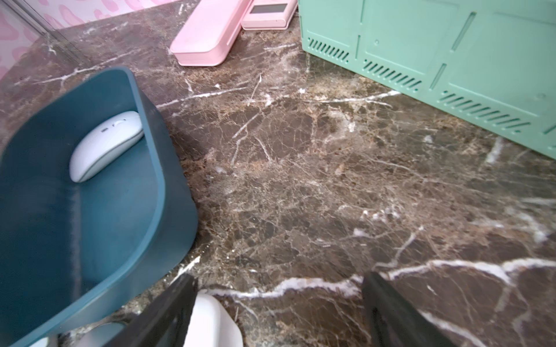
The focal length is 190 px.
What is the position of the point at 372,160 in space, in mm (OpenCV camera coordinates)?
(92, -13, 184)

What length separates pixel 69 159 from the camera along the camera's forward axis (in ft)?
0.85

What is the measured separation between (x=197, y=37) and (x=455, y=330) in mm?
405

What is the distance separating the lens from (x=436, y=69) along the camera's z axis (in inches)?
6.60

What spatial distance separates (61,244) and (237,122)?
0.23 m

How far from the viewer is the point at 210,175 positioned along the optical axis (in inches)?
8.66

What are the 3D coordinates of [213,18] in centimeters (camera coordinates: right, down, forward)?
(-9.8, -22.7, 30.4)

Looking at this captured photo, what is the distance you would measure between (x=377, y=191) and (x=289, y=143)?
96mm

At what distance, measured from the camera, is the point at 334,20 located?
206 mm

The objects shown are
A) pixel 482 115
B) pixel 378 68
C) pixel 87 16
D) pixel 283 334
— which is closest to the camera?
pixel 283 334

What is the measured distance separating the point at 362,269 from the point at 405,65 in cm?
17.8

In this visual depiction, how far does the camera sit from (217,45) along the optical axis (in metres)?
0.28

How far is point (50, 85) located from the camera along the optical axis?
40.8 centimetres

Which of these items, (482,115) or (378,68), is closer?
(482,115)

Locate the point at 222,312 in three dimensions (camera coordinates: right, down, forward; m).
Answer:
(-0.041, 0.100, 0.151)

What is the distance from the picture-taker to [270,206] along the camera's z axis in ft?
0.62

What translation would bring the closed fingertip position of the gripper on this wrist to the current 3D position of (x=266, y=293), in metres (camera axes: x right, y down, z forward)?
(-0.008, 0.040, 0.064)

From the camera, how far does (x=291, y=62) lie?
26.5 centimetres

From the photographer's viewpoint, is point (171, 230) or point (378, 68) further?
point (378, 68)

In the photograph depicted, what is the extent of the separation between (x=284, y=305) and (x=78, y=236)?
0.24m

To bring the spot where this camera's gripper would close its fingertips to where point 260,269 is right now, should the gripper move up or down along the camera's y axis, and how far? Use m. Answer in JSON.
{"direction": "down", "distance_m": 0.026}

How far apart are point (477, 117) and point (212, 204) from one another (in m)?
0.26

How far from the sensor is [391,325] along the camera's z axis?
0.07 meters

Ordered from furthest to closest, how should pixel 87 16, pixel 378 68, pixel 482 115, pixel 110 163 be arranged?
pixel 87 16 > pixel 110 163 > pixel 378 68 > pixel 482 115

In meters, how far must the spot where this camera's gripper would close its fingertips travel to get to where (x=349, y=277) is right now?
0.08

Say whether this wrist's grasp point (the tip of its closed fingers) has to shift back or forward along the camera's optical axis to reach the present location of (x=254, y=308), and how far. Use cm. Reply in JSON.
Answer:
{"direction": "forward", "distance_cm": 6.2}
